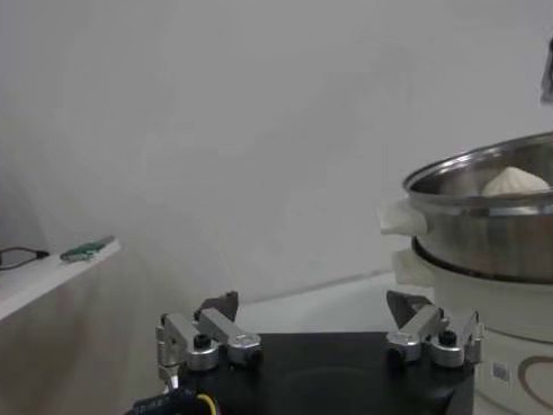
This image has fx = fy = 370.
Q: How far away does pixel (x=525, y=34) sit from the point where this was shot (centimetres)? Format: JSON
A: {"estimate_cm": 61.8}
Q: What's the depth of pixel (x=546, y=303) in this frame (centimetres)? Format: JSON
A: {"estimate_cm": 28.1}
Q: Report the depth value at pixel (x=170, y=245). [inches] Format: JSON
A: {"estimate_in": 30.6}
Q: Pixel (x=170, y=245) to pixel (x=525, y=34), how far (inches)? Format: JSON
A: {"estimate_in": 30.0}
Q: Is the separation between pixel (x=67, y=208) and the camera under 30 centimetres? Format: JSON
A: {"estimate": false}
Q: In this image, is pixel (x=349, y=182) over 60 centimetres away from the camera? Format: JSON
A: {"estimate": true}
